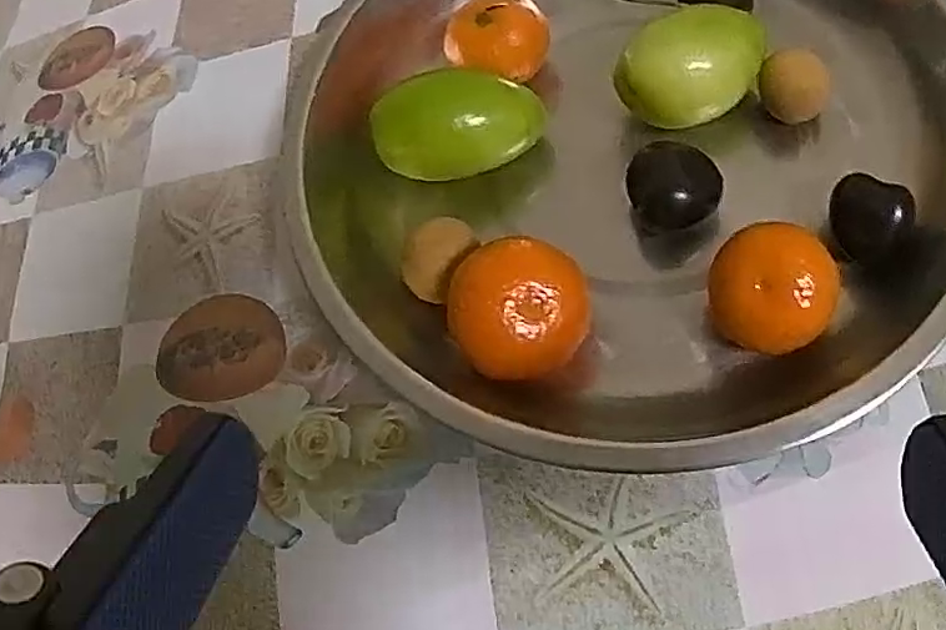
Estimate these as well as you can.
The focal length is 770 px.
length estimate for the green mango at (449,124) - 5.7 centimetres
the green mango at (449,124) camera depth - 24.1 centimetres
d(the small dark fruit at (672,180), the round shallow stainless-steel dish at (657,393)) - 6.3 centimetres
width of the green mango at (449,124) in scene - 3.6 centimetres
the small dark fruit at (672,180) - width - 2.9 centimetres
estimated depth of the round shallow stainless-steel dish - 21.7 centimetres
